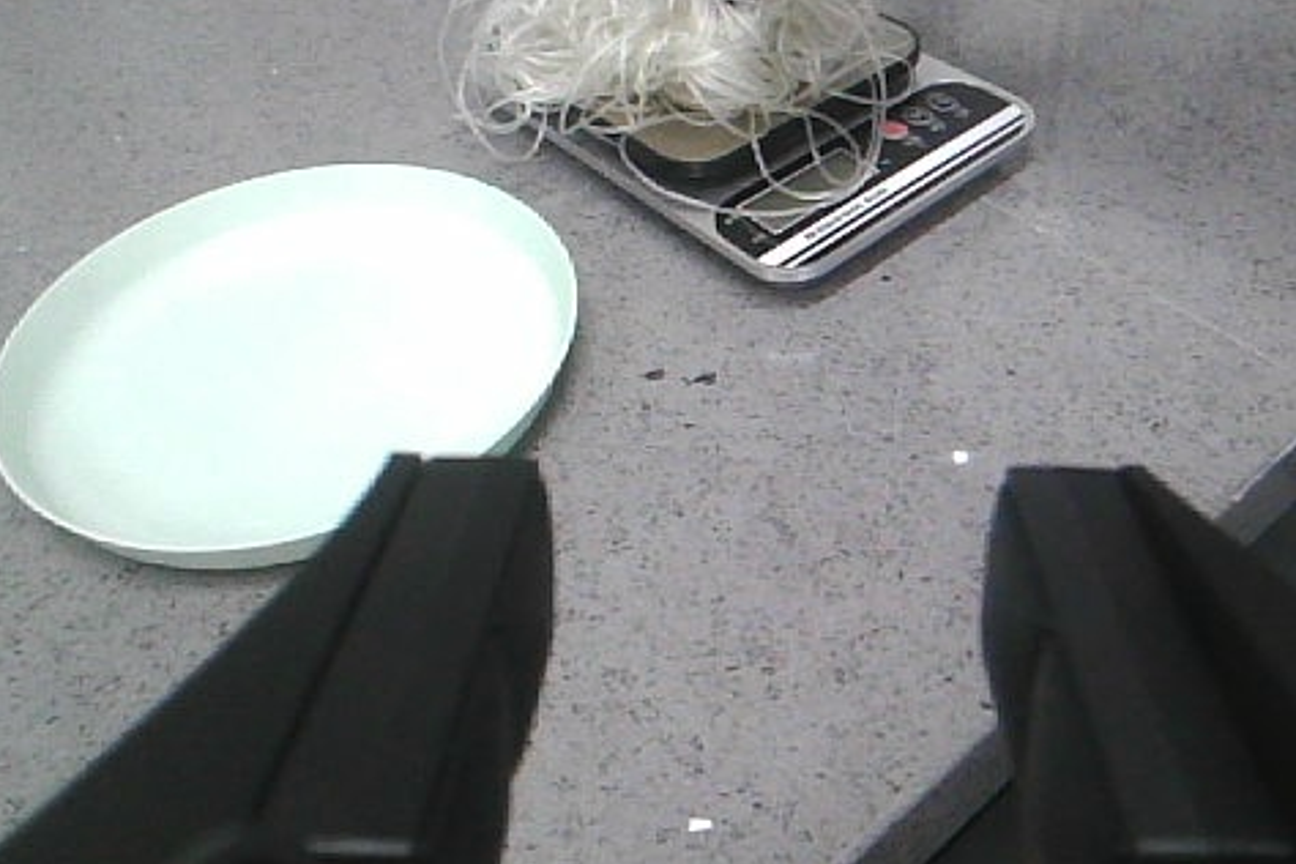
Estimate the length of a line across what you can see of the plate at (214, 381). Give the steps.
Actual size ≈ 18.0 cm
Edges: (20, 494), (542, 222)
Apparent size = √((542 − 20)² + (494 − 222)²) = 589 px
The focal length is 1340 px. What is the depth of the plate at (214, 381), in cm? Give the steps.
Distance = focal length × actual size / apparent size = 1340 × 18.0 / 589 = 41.0 cm
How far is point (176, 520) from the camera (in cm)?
39.5
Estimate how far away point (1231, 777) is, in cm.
8.0
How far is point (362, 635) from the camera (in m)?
0.09
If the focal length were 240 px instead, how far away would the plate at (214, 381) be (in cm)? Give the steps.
Distance = focal length × actual size / apparent size = 240 × 18.0 / 589 = 7.3 cm
